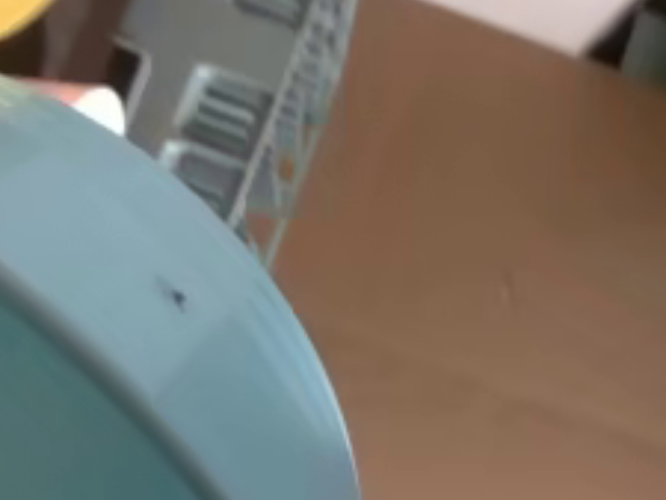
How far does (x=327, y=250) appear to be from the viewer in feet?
3.67

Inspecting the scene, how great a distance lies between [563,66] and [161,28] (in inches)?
30.45

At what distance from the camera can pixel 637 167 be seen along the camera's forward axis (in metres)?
1.13

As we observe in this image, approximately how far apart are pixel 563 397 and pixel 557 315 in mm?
95

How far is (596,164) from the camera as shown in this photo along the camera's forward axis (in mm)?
1132

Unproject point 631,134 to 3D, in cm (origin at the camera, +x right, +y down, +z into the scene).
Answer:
(35.6, -13.8, 113.5)

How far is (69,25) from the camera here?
43.5 centimetres

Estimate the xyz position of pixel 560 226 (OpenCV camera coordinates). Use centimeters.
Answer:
(26.7, -2.8, 112.3)

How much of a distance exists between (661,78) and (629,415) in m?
0.43

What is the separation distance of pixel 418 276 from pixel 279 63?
2.188ft

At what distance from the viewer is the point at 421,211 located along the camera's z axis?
3.691 ft

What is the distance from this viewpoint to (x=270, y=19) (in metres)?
0.47

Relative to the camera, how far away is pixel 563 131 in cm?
113.6

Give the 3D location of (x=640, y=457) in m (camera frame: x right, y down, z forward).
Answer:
(0.352, 0.236, 1.096)

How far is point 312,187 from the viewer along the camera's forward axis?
3.697 feet

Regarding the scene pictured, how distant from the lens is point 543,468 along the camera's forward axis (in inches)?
43.10

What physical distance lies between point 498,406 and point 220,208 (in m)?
0.71

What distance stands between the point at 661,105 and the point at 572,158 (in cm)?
12.8
